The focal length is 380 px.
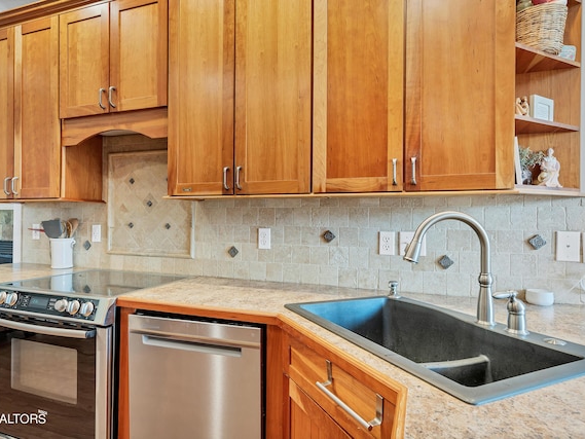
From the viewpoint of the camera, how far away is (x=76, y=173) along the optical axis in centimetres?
234

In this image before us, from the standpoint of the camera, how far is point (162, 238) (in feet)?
7.88

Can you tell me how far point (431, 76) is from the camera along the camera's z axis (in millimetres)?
1487

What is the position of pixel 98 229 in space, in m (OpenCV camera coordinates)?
(-1.34, 0.07, 2.56)

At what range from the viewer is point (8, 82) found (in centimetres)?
237

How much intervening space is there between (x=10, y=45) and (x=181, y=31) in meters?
1.32

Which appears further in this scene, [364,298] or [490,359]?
[364,298]

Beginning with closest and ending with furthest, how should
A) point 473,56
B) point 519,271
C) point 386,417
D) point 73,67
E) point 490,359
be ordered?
1. point 386,417
2. point 490,359
3. point 473,56
4. point 519,271
5. point 73,67

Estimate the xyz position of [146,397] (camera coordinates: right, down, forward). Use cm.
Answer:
(-64, 78, 164)

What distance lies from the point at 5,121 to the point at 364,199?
2.31m

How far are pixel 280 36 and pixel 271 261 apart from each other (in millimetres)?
1159

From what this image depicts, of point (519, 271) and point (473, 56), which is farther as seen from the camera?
point (519, 271)

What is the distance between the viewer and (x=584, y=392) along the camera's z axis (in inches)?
30.5

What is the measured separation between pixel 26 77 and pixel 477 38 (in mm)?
2537

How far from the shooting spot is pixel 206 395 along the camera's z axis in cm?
154

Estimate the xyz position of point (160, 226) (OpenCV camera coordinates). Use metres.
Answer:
(-0.85, 0.05, 2.41)

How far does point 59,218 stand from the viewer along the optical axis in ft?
8.65

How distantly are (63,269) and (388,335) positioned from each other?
2134mm

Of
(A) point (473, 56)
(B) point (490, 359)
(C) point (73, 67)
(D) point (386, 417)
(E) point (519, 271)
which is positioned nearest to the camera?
(D) point (386, 417)

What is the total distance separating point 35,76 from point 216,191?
1496 mm

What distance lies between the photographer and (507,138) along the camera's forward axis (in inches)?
54.0

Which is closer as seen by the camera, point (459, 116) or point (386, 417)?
point (386, 417)

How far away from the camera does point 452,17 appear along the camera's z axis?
57.4 inches
